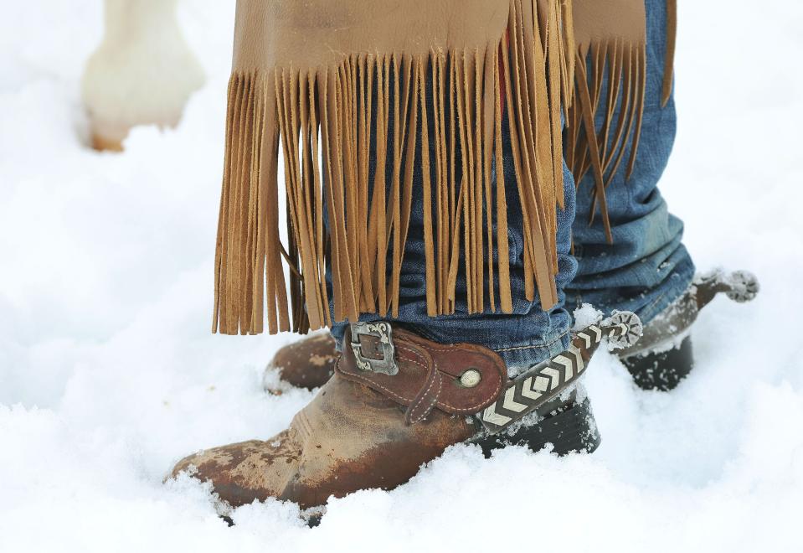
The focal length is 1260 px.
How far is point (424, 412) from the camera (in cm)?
88.2
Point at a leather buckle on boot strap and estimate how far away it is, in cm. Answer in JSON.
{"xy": [383, 343], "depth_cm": 88.2}
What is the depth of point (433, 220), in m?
0.86
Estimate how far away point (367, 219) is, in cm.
85.5
